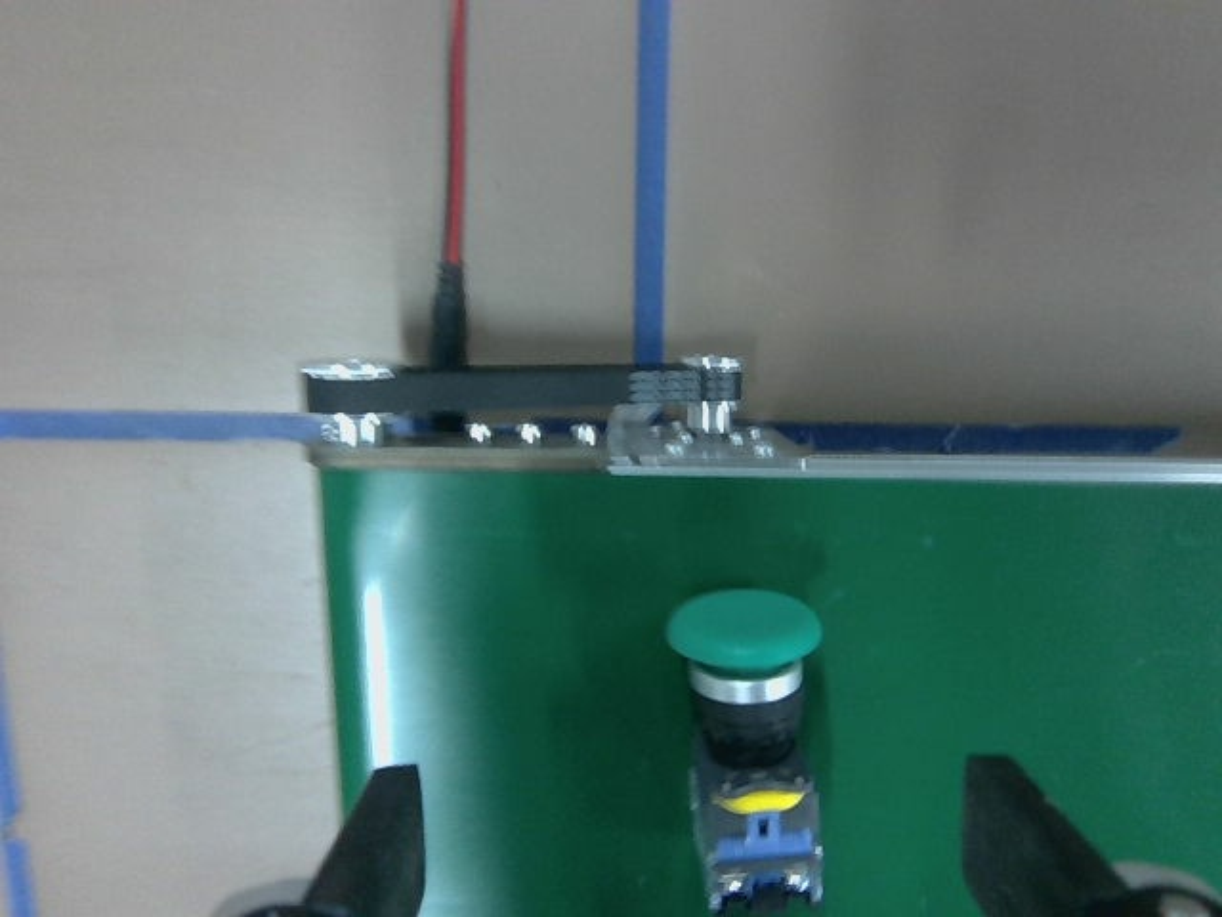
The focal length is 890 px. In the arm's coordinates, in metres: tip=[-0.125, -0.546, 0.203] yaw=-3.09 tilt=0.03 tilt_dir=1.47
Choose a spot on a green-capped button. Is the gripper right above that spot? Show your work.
Green-capped button: pixel (745, 631)
Going straight down, the gripper lands at: (664, 622)
Offset right in the picture ≈ 0.022 m
Offset up in the picture ≈ -0.001 m
Picture right, in the arm's axes = (cos(yaw), sin(yaw)) = (cos(-3.09), sin(-3.09)) = (-0.999, -0.052)
Picture up, in the arm's axes = (-sin(yaw), cos(yaw)) = (0.052, -0.999)
Move = offset right · picture right + offset up · picture up = 0.022 · (-0.999, -0.052) + (-0.001) · (0.052, -0.999) = (-0.022, 0.000) m
New position = tip + move = (-0.125, -0.546) + (-0.022, 0.000) = (-0.147, -0.546) m
Distance to move = √((-0.022)² + 0.000²) = 0.022 m
Lined up (within 0.02 m)? 0.022 ≥ 0.02, so no
